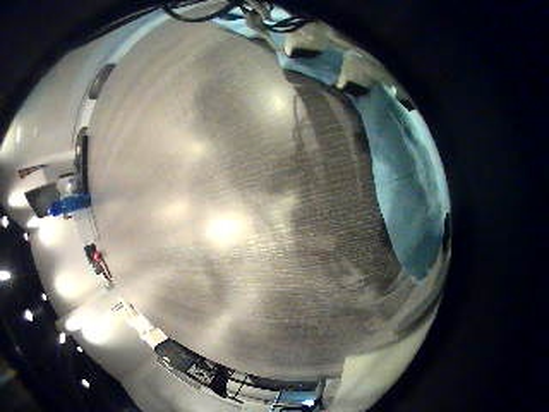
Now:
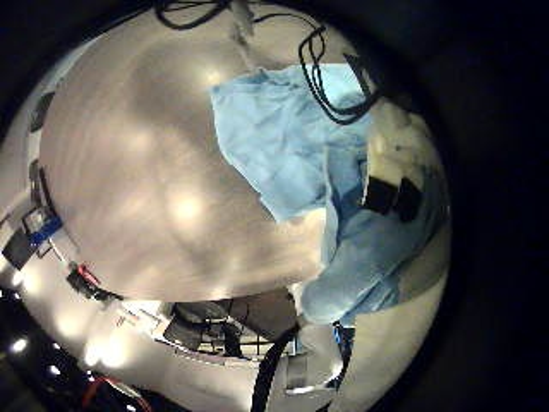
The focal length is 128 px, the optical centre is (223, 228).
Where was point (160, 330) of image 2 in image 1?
[154, 338]
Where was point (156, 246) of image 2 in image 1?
[202, 312]
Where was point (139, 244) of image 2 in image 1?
[174, 293]
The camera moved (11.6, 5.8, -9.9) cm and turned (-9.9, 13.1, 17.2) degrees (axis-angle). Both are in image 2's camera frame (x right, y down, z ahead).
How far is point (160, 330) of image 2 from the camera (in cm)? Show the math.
Match in image 1: (154, 338)
Lens distortion: too large to triangulate
Depth ≈ 159.4 cm
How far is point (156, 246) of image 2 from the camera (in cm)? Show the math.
Match in image 1: (202, 312)
Lens distortion: too large to triangulate
Depth ≈ 27.0 cm
